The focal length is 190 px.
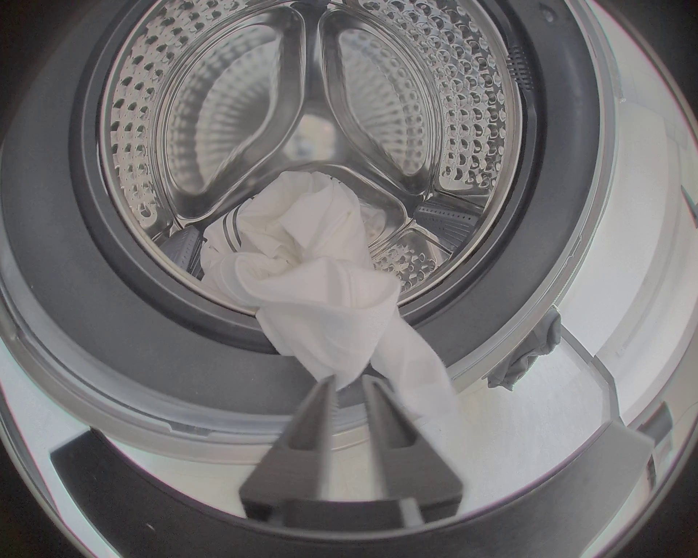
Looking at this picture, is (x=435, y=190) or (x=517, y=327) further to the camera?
(x=435, y=190)

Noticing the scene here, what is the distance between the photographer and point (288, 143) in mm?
216

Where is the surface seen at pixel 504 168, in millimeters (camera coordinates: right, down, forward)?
(152, -107, 135)

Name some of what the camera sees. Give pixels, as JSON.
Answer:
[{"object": "perforated drum", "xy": [313, 87]}, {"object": "white garment", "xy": [313, 291]}]

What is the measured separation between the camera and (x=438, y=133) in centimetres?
26.4

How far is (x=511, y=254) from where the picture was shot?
0.439 feet

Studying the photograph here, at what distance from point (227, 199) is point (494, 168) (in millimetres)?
387

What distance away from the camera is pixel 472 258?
15.6 centimetres

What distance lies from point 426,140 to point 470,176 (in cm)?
10.7

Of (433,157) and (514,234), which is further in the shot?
(433,157)

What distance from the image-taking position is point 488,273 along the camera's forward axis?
14.6 cm

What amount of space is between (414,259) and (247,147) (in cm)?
31.0

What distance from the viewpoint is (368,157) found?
0.872 feet

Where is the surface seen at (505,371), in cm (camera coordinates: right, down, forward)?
(30.7, 18.4, 28.1)

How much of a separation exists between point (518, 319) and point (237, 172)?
1.159 ft

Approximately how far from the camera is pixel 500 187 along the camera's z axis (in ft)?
0.46

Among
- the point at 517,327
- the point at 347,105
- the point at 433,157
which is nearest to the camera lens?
the point at 517,327

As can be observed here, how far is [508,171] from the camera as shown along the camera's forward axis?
0.419 feet
